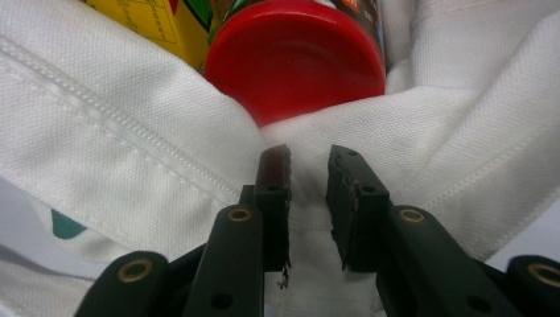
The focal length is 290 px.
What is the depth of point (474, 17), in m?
0.10
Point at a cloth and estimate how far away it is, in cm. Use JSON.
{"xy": [131, 147], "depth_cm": 9.6}
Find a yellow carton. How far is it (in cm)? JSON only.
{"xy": [172, 23], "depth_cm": 10.3}
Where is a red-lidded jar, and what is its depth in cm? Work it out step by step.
Pixel: (295, 62)
Opposite edges: (206, 63), (383, 63)
Apparent size = 383 - 206 = 177 px
Real size ≈ 6.1 cm
Depth = focal length × real size / apparent size = 290 × 6.1 / 177 = 10.0 cm
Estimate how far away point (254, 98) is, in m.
0.11
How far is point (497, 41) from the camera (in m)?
0.10
